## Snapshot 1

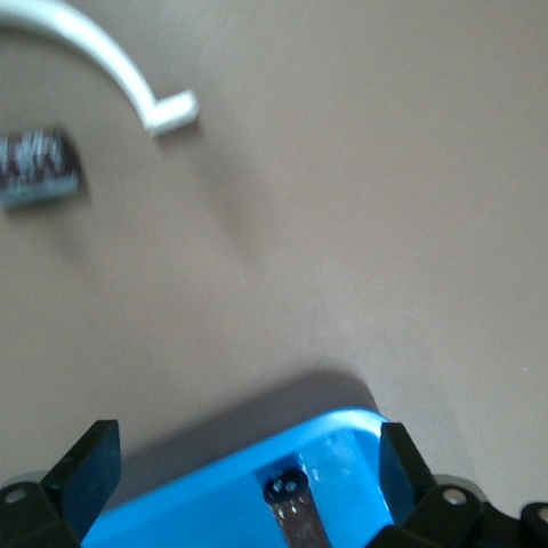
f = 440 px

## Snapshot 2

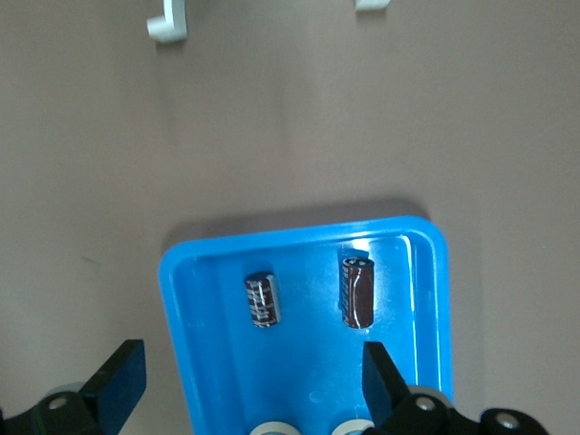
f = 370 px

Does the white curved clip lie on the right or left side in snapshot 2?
Left.
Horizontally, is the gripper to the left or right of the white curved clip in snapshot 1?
Right.
